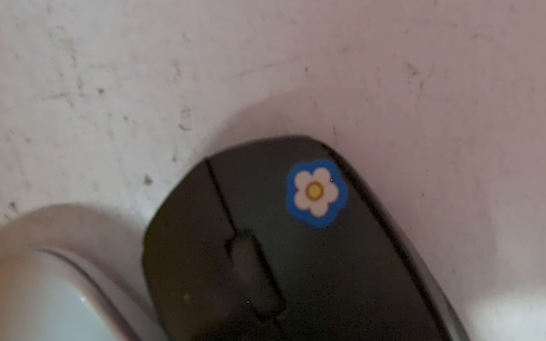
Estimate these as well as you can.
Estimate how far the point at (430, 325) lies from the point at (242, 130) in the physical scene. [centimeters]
I get 5.9 cm.
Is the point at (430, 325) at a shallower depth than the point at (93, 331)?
Yes
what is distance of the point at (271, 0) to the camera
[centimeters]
Approximately 9.6 cm.
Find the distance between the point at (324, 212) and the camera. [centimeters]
It's about 8.8 cm away.
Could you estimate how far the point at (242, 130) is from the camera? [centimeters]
I'd estimate 10.7 cm.
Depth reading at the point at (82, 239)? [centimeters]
The depth is 12.3 cm.
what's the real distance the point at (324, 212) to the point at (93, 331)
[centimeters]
Looks like 5.7 cm.
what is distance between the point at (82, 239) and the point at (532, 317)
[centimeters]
12.1 cm or so.
